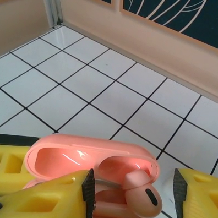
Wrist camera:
(1) Does the open lid at (x=80, y=156) lie left or right of the jaws?
A) left B) right
Solution: A
(2) how far up or down should you move the gripper, in its own frame, to line up on the open lid at (x=80, y=156)?
Solution: Up by 0.005 meters.
(3) How far should the end effector advance along its axis to be level with the open lid at (x=80, y=156)?
Solution: 0.010 meters.
